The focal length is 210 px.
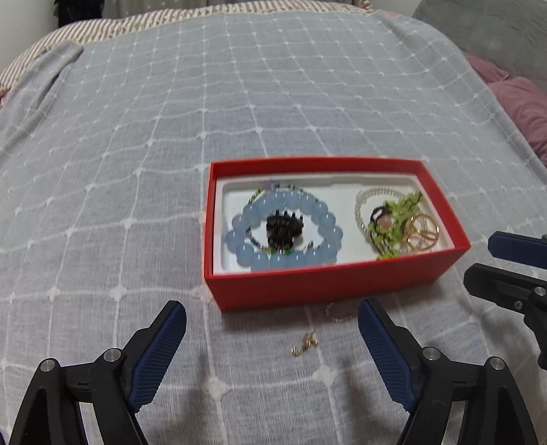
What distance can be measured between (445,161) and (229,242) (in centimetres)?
32.9

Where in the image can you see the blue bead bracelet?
[284, 233]

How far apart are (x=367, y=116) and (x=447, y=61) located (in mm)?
408

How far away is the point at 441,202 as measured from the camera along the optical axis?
168 millimetres

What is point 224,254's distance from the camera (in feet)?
0.491

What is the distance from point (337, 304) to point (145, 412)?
0.156 metres

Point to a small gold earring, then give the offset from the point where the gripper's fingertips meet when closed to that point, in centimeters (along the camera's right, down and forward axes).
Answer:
(304, 344), offset (2.1, 4.1, 2.3)

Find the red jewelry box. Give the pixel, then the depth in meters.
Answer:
(328, 284), 0.144 meters

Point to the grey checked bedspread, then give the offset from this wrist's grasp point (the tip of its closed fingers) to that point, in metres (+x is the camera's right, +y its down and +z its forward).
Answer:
(137, 137), offset (-0.194, -0.167, 0.170)

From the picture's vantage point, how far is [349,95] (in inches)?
16.25

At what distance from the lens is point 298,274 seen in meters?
0.129

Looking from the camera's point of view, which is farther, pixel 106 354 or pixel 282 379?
pixel 282 379

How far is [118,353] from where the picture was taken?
69 mm

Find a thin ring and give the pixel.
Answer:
(337, 312)

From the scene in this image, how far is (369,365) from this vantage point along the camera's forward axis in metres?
0.143

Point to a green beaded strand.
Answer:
(397, 219)

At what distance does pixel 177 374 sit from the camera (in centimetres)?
13.4

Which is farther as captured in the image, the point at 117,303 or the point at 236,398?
the point at 117,303

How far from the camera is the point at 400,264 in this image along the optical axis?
136 mm

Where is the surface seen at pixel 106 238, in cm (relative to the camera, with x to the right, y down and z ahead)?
(-15.5, 0.8, 19.5)

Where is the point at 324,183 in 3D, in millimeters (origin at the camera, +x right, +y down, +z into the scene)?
(40, -36, 190)

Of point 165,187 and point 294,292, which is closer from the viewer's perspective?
point 294,292

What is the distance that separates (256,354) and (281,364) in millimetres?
17
